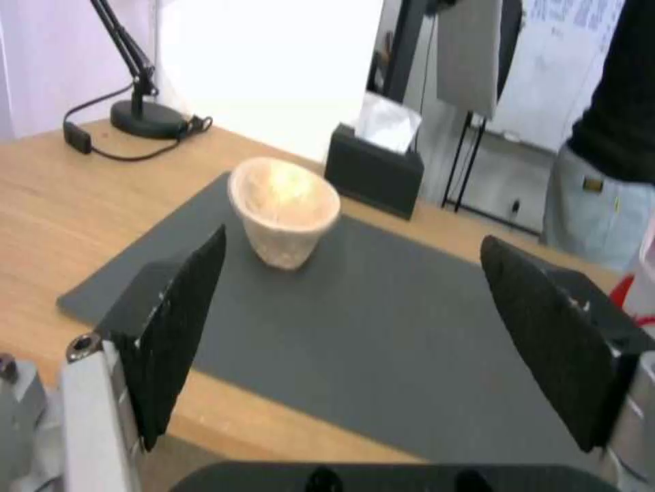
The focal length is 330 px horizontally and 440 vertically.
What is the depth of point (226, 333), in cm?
33.3
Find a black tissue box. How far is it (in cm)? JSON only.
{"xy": [372, 175], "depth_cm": 68.3}
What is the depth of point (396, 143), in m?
0.71
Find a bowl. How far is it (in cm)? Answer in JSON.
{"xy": [285, 206], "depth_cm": 50.9}
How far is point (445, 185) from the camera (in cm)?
286.4
